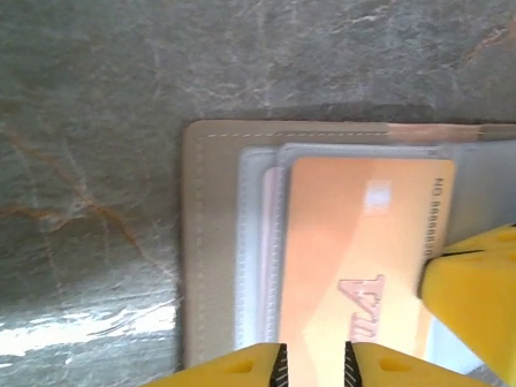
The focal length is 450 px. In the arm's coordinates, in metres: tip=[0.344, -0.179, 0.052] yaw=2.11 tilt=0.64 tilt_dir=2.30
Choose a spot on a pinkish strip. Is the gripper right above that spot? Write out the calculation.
Pinkish strip: pixel (442, 129)
Spot straight below the gripper: (240, 293)
Error right in the picture ≈ 0.077 m
Error up in the picture ≈ 0.034 m
Picture right, in the arm's axes = (cos(yaw), sin(yaw)) = (cos(2.11), sin(2.11)) = (-0.513, 0.858)
Picture up, in the arm's axes = (-sin(yaw), cos(yaw)) = (-0.858, -0.513)
Move = error right × picture right + error up × picture up = 0.077 × (-0.513, 0.858) + 0.034 × (-0.858, -0.513) = (-0.069, 0.049) m
Target = tip + move = (0.344, -0.179) + (-0.069, 0.049) = (0.275, -0.130) m
Distance to move = √((-0.069)² + 0.049²) = 0.085 m
Lined up (within 0.02 m)? 0.085 ≥ 0.02, so no
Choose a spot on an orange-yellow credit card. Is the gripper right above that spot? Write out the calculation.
Orange-yellow credit card: pixel (350, 252)
Spot straight below the gripper: (240, 293)
Error right in the picture ≈ 0.034 m
Error up in the picture ≈ 0.004 m
Picture right, in the arm's axes = (cos(yaw), sin(yaw)) = (cos(2.11), sin(2.11)) = (-0.513, 0.858)
Picture up, in the arm's axes = (-sin(yaw), cos(yaw)) = (-0.858, -0.513)
Move = error right × picture right + error up × picture up = 0.034 × (-0.513, 0.858) + 0.004 × (-0.858, -0.513) = (-0.021, 0.027) m
Target = tip + move = (0.344, -0.179) + (-0.021, 0.027) = (0.323, -0.152) m
Distance to move = √((-0.021)² + 0.027²) = 0.034 m
Lined up (within 0.02 m)? 0.034 ≥ 0.02, so no
